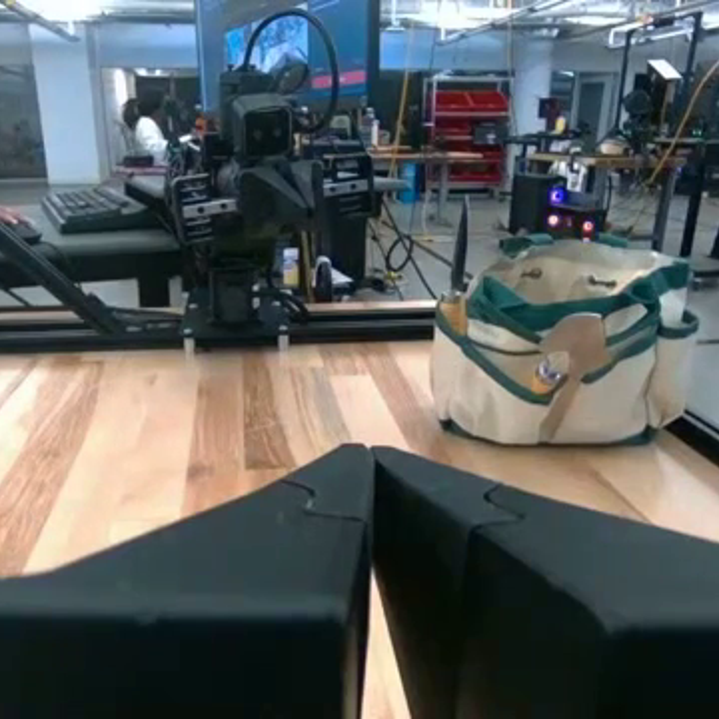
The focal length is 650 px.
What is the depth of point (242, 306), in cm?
74.2
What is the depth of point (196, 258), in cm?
72.3
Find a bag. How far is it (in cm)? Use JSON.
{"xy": [568, 332], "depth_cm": 44.9}
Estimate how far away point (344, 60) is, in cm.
95.2
